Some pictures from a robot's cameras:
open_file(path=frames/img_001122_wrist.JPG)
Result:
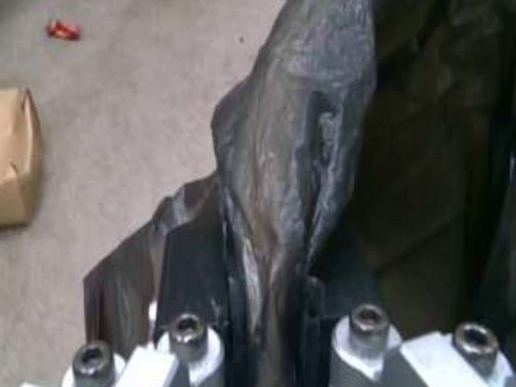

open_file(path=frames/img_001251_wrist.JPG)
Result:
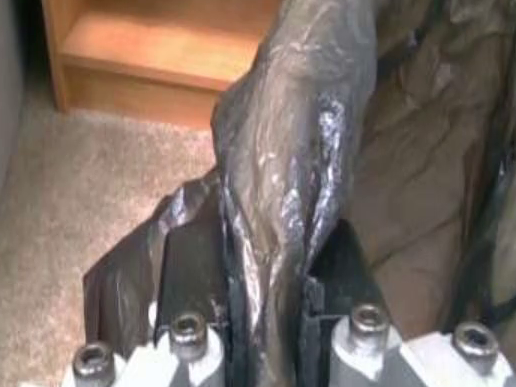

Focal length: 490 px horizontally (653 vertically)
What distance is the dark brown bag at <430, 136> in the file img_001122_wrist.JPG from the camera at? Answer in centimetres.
Depth: 17.6 centimeters.
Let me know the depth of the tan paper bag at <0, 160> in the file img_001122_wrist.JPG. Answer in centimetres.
That's 53.6 centimeters.
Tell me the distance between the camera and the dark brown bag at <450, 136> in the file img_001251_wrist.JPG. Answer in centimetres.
The depth is 20.8 centimeters.
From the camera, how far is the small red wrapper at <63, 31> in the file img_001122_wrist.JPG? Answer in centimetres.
I'd say 84.3 centimeters.
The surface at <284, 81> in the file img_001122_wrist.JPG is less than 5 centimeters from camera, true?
no
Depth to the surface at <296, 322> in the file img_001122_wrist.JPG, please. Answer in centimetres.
Approximately 10.7 centimeters.
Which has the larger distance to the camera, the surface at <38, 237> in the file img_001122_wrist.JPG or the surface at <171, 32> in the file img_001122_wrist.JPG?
The surface at <171, 32> in the file img_001122_wrist.JPG, I'd say.
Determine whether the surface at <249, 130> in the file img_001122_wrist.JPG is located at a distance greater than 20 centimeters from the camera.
no
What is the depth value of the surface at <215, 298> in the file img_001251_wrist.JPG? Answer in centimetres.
Approximately 11.1 centimeters.
